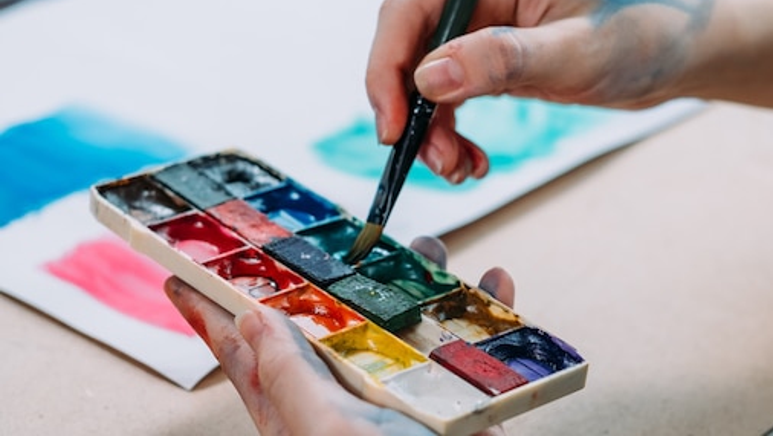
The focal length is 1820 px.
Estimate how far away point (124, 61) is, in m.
0.758
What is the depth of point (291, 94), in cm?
75.1
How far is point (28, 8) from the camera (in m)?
0.790
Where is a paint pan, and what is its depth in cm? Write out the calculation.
Location: (410, 274)
Endpoints: (364, 262), (459, 286)
Span in pixels = sqrt((459 - 364)^2 + (286 - 262)^2) = 98 px
Real span: about 3.2 cm
Depth = focal length * real span / span in pixels = 1820 * 3.2 / 98 = 59.4 cm
